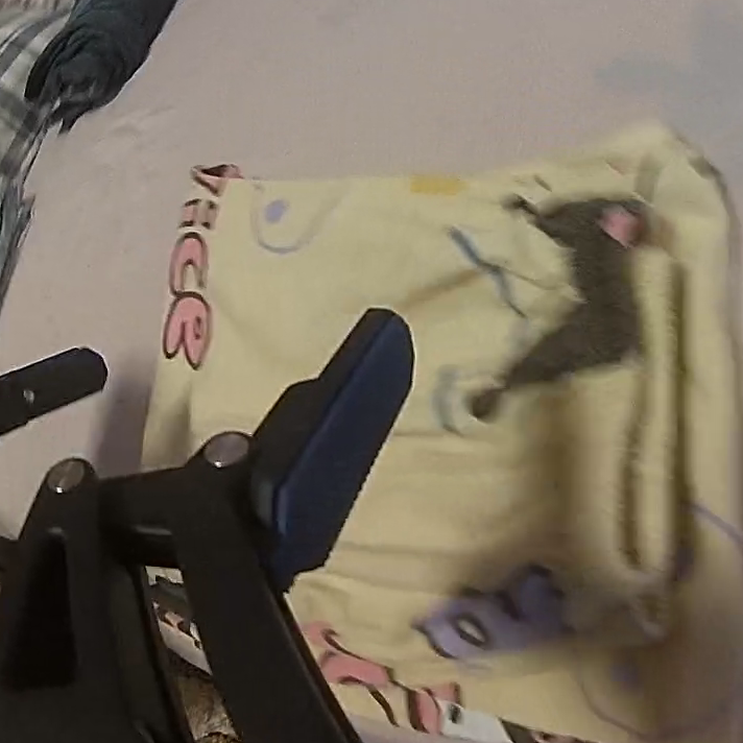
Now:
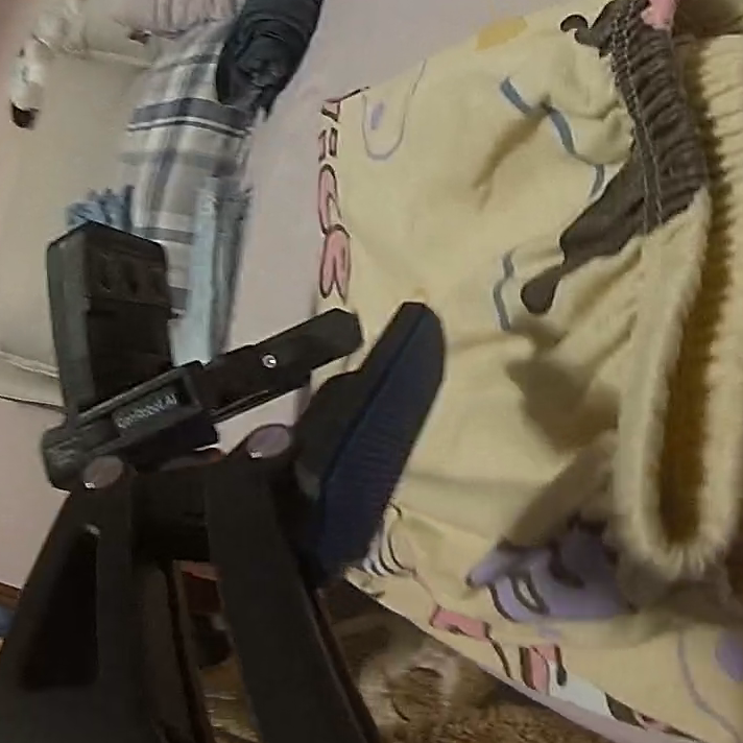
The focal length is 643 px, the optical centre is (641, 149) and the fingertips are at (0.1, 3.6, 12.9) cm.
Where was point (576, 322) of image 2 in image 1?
[516, 430]
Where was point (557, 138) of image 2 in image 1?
[496, 290]
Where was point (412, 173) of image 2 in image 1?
[316, 277]
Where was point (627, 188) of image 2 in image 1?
[568, 342]
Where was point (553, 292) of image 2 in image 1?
[495, 404]
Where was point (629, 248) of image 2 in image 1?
[572, 384]
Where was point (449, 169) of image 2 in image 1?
[368, 287]
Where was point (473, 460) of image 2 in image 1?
[390, 531]
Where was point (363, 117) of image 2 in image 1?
[256, 205]
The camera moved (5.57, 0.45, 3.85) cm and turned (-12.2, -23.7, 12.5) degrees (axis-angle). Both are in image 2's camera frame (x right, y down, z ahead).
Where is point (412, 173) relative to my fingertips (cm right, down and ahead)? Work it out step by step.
Match in image 1: (316, 277)
Lens distortion: too large to triangulate
Estimated depth ~ 18.6 cm
Right of the camera ~ -7.0 cm
Down from the camera ~ 0.7 cm
Offset = (right, down, depth) - fingertips = (-7.0, 0.7, 18.6) - (0.1, 3.6, 12.9) = (-7.1, -2.9, 5.7) cm
Is that point where the fingertips would close? no
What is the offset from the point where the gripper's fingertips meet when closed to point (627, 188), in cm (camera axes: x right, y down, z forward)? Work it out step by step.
Match in image 1: (568, 342)
Lens distortion: small
With the camera's turn undone = (568, 342) rotated by (12.2, 23.7, -12.5) degrees = (867, 186)
Disparity in x = 867 - 627 = 240 px
Pixels from centre = 867 - 641 = 226 px
Depth = (focal length * move right - pixels from centre * move ahead) / disparity = (643 * 5.57 - 226 * 3.85) / 240 = (3581.51 - 870.1) / 240 = 2711.41 / 240 = 11.3 cm
Right of the camera = (x - centre x) * depth / focal length = (627 - 641) * 11.3 / 643 = -0.2 cm
Down from the camera = (y - centre y) * depth / focal length = (188 - 149) * 11.3 / 643 = 0.7 cm
Offset = (right, down, depth) - fingertips = (-0.2, 0.7, 11.3) - (0.1, 3.6, 12.9) = (-0.3, -2.9, -1.6) cm
Is that point where the fingertips would close? no
